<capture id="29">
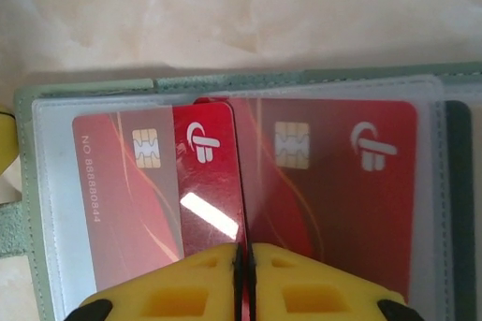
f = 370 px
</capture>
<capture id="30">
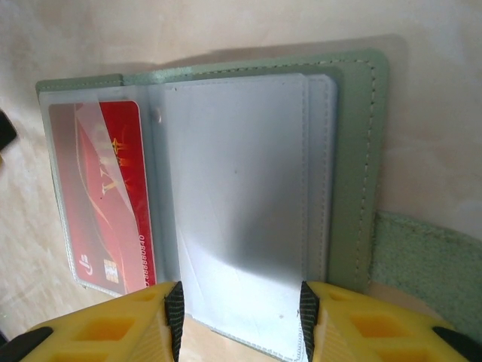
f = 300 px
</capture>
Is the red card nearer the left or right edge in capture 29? right
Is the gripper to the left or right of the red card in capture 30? right
